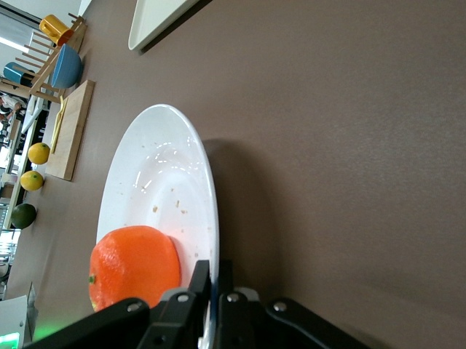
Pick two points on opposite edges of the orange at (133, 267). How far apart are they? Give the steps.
Actual size ≈ 6.4 cm
Endpoints: (89, 270), (179, 264)
Apparent size = √((179 − 89)² + (270 − 264)²) = 90 px
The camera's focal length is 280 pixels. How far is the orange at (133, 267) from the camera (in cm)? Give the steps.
Depth = focal length × actual size / apparent size = 280 × 6.4 / 90 = 19.9 cm
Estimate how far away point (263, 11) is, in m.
0.219
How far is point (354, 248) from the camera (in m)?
0.131
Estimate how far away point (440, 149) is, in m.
0.113
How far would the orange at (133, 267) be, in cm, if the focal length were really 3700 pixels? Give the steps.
Depth = focal length × actual size / apparent size = 3700 × 6.4 / 90 = 263.1 cm
